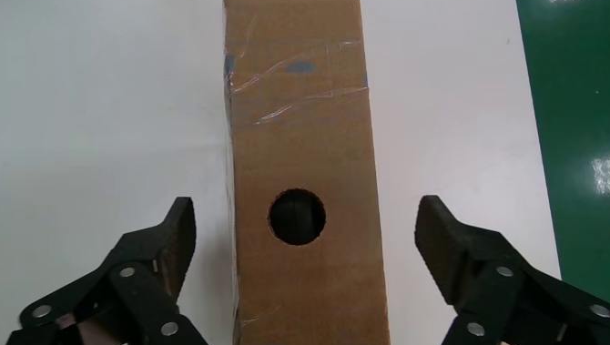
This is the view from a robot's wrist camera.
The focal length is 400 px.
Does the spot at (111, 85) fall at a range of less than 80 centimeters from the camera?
yes
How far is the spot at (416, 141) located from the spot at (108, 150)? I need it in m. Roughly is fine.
0.28 meters
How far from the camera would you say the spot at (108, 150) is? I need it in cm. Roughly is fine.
34 centimeters
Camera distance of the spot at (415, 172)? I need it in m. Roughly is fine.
0.38 meters
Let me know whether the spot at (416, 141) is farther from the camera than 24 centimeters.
yes
